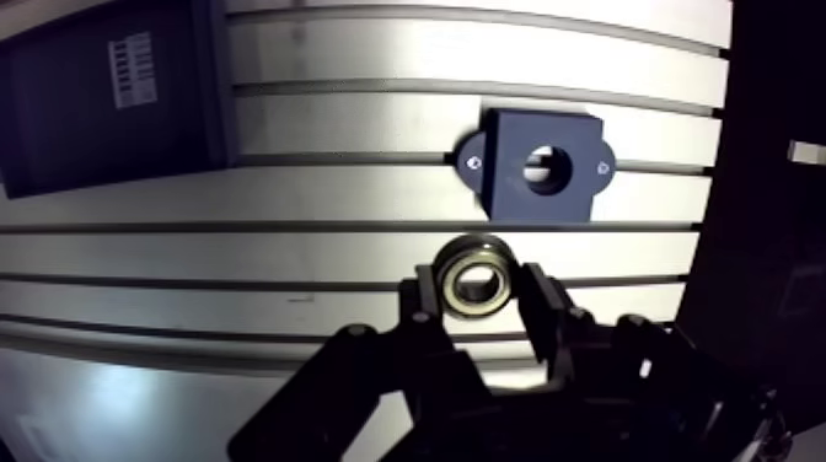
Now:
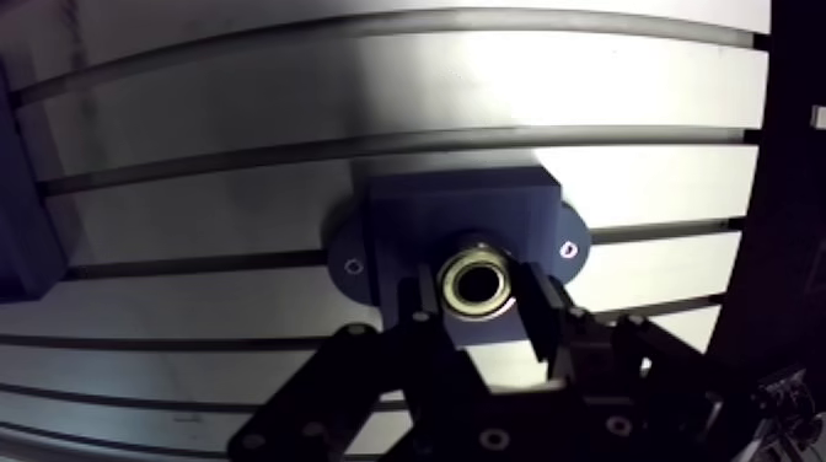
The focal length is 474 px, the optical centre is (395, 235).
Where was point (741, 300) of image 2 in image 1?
[718, 318]
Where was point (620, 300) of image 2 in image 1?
[632, 215]
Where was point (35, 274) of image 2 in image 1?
[224, 150]
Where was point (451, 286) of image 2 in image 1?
moved
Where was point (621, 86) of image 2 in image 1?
[637, 71]
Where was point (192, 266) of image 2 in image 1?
[350, 160]
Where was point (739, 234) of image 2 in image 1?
[710, 179]
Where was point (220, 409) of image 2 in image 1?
[336, 289]
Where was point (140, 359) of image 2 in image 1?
[280, 240]
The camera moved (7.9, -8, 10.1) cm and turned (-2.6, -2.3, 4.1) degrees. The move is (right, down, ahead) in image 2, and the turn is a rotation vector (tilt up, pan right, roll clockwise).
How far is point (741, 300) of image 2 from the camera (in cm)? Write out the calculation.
Match in image 1: (718, 318)
Lens distortion: too large to triangulate
Estimated depth ≈ 147.3 cm
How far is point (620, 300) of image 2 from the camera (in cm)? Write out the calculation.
Match in image 1: (632, 215)
Lens distortion: too large to triangulate
Estimated depth ≈ 22.8 cm
